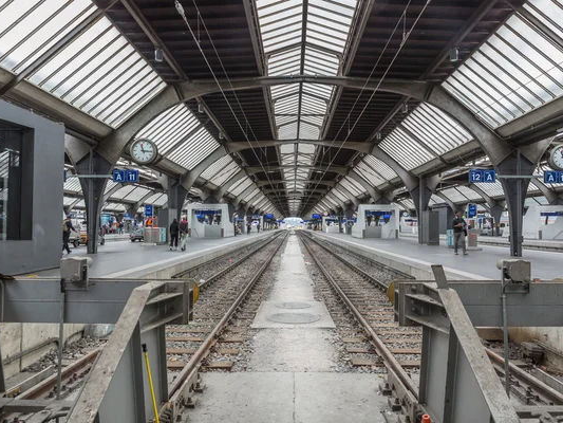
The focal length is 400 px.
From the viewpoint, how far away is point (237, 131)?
2688cm

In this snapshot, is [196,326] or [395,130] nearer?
[196,326]

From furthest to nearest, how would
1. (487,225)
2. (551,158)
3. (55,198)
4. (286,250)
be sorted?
(487,225) → (286,250) → (551,158) → (55,198)

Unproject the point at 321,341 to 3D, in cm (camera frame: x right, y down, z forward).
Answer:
(69, 221, 692)

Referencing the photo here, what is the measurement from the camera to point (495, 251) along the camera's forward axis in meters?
21.8

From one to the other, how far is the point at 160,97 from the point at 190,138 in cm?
812

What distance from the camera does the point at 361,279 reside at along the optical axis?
48.7 ft

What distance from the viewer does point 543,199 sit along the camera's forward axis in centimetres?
4525

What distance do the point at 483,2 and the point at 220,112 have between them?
1474 cm

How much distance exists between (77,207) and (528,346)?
5414 cm

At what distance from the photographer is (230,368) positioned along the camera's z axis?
559 centimetres

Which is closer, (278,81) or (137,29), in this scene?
(137,29)

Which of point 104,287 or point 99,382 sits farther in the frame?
point 104,287

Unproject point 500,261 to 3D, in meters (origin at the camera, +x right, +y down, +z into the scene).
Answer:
(2.18, 0.50, 3.99)

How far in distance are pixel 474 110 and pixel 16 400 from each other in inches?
739

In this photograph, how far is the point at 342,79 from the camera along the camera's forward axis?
17.2 metres

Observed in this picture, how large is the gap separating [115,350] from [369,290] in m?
10.4

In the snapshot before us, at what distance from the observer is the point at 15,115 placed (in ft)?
30.6

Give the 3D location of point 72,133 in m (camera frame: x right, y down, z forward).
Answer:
(-8.40, -3.12, 16.43)

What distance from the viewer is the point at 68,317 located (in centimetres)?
417

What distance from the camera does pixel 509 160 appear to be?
1789 centimetres

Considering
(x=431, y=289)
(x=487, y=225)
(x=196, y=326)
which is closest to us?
(x=431, y=289)

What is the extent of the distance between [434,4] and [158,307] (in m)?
11.5
